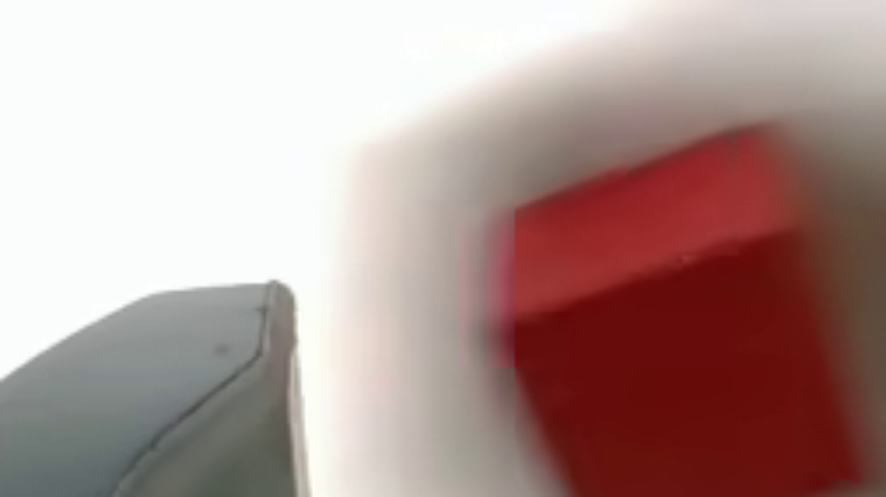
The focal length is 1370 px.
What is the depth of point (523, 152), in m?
0.204
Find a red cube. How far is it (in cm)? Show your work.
Pixel: (660, 316)
Endpoints: (519, 383), (820, 303)
Size in pixels = sqrt((820 - 519)**2 + (383 - 303)**2) = 311 px
True size ~ 3.8 cm
Distance from the camera = focal length * true size / size in pixels = 1370 * 3.8 / 311 = 16.7 cm
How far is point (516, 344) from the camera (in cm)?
18.0
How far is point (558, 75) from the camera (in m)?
0.197
